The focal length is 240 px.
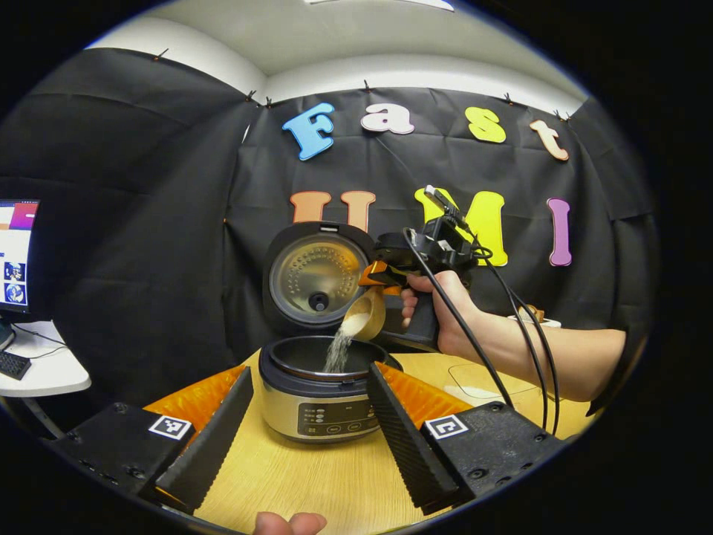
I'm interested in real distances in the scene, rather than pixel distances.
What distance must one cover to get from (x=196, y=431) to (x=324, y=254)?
0.381 metres

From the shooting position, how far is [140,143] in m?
0.416

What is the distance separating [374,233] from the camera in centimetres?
80.0

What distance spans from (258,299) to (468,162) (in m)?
0.991

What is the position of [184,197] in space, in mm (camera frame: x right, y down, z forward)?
(-598, -293, 638)

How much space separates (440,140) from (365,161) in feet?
1.076

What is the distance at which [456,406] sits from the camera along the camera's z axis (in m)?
0.086

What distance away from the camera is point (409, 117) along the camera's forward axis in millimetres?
791

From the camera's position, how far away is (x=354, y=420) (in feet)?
0.789

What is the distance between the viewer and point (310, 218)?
32.39 inches

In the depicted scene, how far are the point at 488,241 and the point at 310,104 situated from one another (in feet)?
3.385

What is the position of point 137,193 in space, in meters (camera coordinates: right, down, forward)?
(-0.685, -0.282, 0.470)

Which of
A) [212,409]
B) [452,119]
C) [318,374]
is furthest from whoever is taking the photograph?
[452,119]

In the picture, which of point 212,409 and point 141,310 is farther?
point 141,310

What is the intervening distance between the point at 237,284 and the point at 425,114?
1.119m

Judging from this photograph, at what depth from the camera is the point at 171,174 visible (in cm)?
57.5

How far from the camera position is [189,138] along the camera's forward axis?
0.602 m

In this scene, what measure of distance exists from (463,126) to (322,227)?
0.850m

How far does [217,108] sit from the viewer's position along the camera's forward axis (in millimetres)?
679

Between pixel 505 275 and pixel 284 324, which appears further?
pixel 505 275

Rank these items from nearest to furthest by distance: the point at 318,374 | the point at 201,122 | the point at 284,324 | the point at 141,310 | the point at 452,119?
the point at 318,374, the point at 284,324, the point at 141,310, the point at 201,122, the point at 452,119

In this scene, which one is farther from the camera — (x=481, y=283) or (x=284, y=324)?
(x=481, y=283)

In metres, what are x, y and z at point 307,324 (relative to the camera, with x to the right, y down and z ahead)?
(-0.091, 0.123, 0.425)
